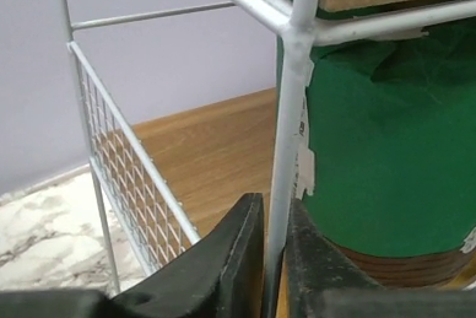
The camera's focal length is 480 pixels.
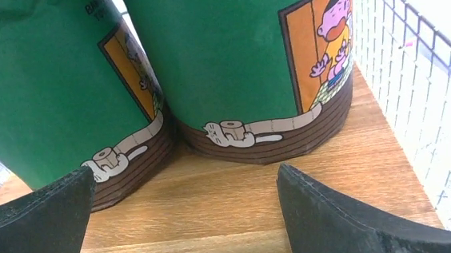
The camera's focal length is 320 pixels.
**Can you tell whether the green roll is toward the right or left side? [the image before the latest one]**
Right.

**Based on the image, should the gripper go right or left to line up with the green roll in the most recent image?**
Left.

